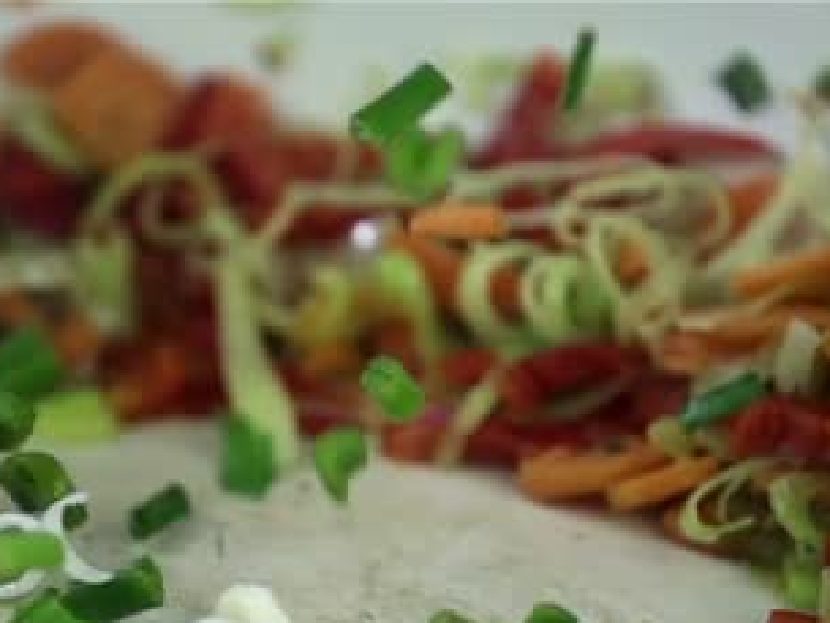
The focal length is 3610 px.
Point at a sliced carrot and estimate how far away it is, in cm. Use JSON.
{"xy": [583, 472], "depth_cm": 57.9}
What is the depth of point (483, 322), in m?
0.610
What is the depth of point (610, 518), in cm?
58.0
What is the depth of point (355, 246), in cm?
63.6
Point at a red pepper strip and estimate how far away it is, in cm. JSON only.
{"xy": [678, 142], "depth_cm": 62.6}
